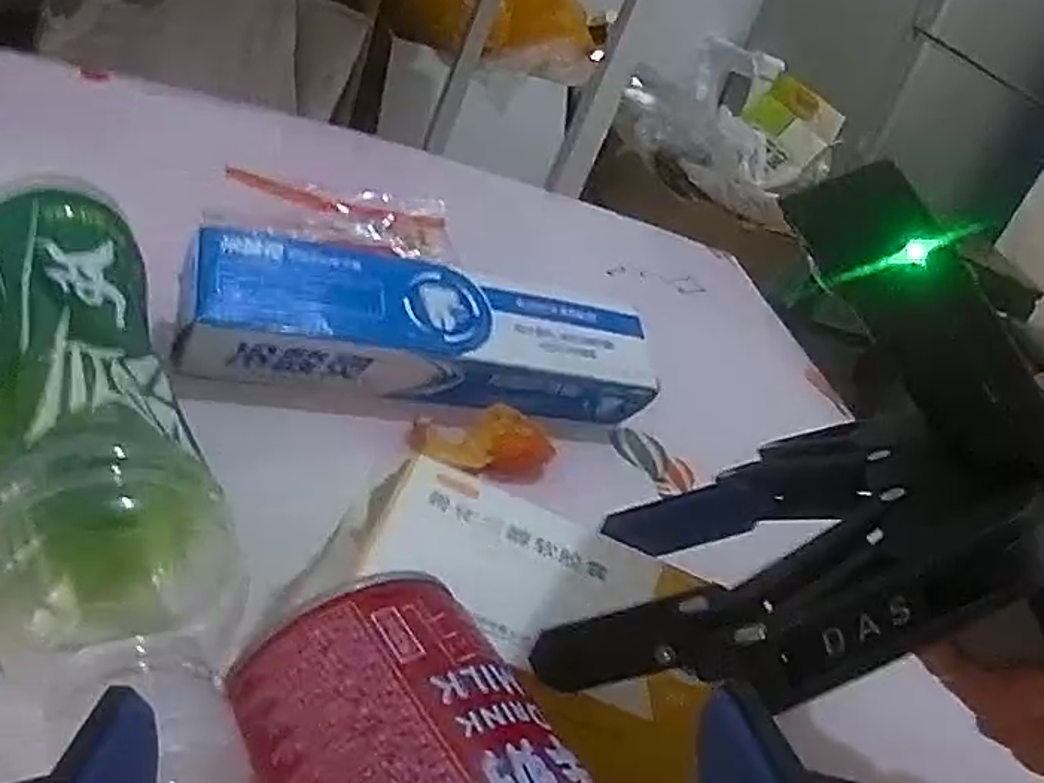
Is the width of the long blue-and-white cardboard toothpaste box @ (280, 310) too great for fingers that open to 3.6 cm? yep
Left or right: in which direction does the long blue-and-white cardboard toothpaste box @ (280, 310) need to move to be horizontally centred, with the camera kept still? right
